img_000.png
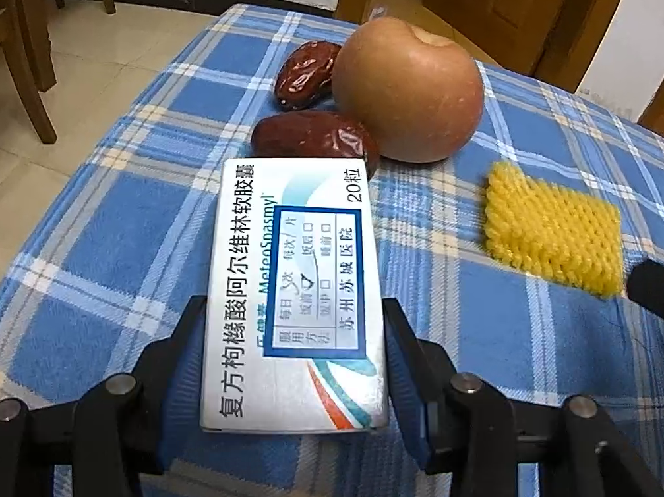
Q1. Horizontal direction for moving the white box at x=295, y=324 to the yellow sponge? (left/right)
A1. right

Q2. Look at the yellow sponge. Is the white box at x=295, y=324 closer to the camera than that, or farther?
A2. closer

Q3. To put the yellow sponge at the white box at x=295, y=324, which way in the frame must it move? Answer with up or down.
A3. down

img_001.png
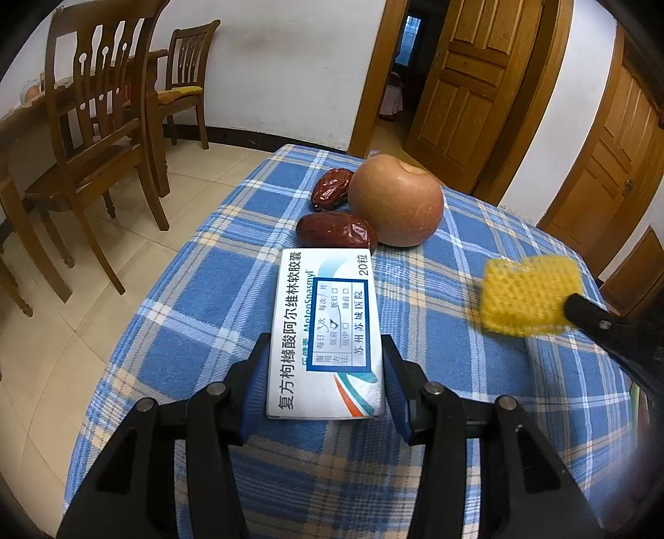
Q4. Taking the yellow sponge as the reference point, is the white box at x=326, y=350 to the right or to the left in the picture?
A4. left

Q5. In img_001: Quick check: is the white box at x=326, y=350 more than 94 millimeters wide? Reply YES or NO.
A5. NO

